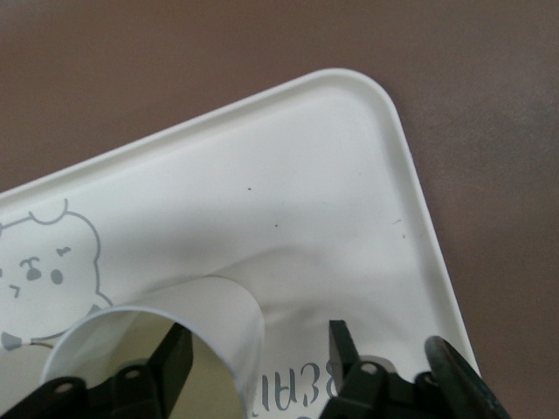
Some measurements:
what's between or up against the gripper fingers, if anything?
a white cup
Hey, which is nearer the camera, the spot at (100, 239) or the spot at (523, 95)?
the spot at (523, 95)
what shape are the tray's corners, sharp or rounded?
The corner in view is rounded.
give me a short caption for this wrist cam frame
Gripper over a white cartoon-print tray
